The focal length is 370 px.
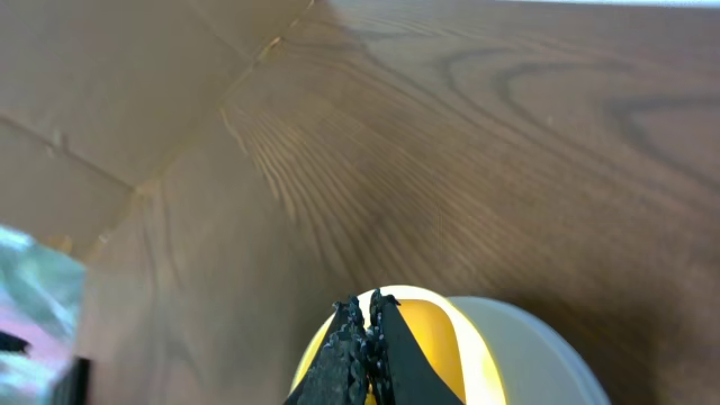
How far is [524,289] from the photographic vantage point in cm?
24.0

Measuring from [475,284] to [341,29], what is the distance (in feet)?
1.756

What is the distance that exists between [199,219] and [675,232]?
1.864 feet

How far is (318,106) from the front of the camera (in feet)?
1.771

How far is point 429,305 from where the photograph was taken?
172mm

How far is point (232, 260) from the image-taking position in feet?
1.517

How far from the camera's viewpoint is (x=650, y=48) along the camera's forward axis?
27.6 cm

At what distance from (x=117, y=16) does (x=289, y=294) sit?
2.113 ft

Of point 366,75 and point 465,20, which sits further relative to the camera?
point 366,75

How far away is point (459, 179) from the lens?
0.318 m

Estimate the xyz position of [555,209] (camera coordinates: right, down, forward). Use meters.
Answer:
(0.140, 0.006, 0.255)

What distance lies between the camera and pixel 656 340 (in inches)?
7.42

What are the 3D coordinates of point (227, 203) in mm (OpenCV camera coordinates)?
(-194, 4, 550)

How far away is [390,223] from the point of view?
0.338 metres

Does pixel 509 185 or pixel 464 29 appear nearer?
pixel 509 185

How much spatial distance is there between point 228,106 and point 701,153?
0.752 meters

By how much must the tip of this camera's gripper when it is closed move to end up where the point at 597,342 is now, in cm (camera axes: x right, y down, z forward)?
(13.6, 4.5, 10.8)

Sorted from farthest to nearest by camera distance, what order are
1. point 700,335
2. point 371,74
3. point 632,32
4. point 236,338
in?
point 371,74, point 236,338, point 632,32, point 700,335

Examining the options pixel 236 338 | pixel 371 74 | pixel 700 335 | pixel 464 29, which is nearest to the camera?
pixel 700 335

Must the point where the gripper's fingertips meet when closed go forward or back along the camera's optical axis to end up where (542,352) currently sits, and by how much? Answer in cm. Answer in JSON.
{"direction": "forward", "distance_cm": 8.7}

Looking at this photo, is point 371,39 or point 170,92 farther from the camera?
point 170,92

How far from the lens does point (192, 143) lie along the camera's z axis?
78.5 cm

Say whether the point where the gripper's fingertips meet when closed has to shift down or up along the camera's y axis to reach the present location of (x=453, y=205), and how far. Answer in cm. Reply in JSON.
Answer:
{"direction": "up", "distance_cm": 3.1}

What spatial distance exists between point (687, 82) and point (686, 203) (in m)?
0.095

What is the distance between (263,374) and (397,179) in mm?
222

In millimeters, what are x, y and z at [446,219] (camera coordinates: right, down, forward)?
(75, 16, 305)

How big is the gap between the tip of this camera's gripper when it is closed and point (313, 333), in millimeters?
246
